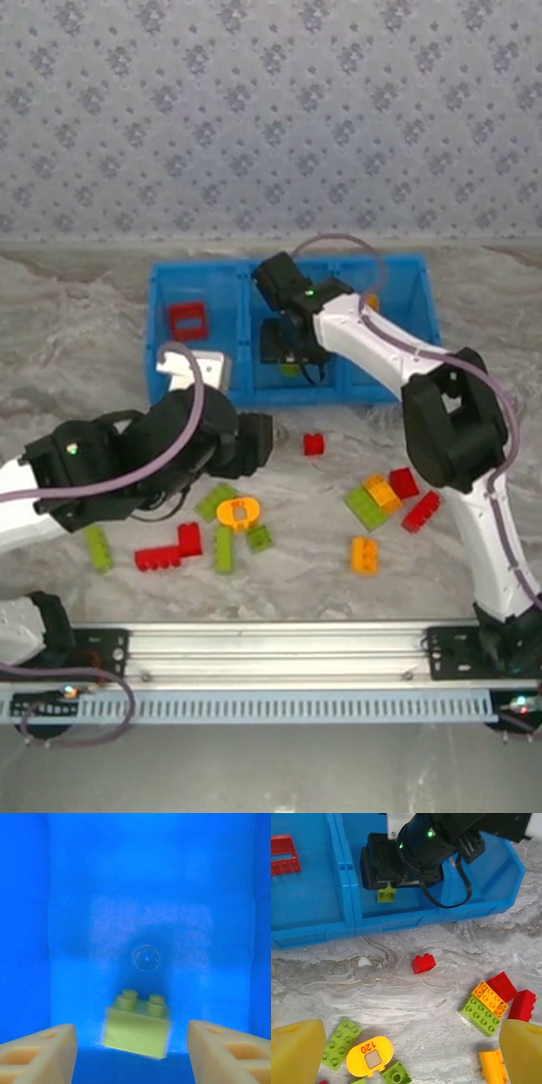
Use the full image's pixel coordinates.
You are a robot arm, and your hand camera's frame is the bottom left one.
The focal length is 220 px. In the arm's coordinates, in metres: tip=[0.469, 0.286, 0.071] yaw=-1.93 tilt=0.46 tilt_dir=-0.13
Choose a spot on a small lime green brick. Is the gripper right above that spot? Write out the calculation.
Small lime green brick: pixel (138, 1024)
Where the gripper would land: (135, 1022)
Gap right in the picture ~ 0.002 m
Gap up in the picture ~ -0.002 m
Picture right, in the arm's axes = (cos(yaw), sin(yaw)) = (cos(-1.93), sin(-1.93)) = (-0.352, -0.936)
Picture up, in the arm's axes = (-sin(yaw), cos(yaw)) = (0.936, -0.352)
Move = gap right * picture right + gap up * picture up = 0.002 * (-0.352, -0.936) + (-0.002) * (0.936, -0.352) = (-0.003, -0.001) m
Target = tip + move = (0.469, 0.286) + (-0.003, -0.001) = (0.466, 0.285) m
Distance to move = sqrt((-0.003)**2 + (-0.001)**2) = 0.003 m
Lined up (within 0.02 m)? 0.003 < 0.02, so yes
